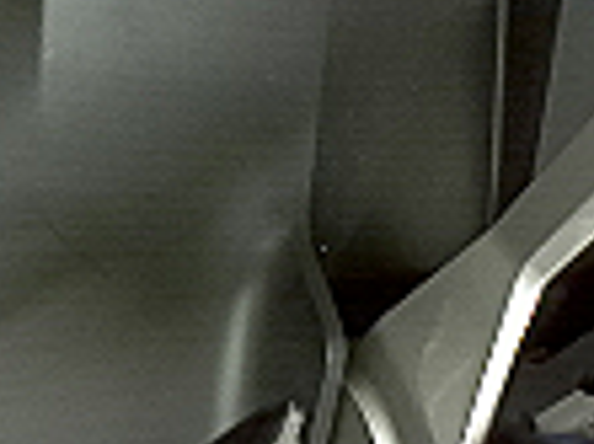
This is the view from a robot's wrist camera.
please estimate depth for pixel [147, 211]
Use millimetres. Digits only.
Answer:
218
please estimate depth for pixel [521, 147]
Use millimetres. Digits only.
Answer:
349
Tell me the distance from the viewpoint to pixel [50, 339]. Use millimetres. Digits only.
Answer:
207
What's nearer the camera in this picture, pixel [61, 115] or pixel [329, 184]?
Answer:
pixel [61, 115]
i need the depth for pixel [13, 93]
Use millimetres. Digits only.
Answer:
189
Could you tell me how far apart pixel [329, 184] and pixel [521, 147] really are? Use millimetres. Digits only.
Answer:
162
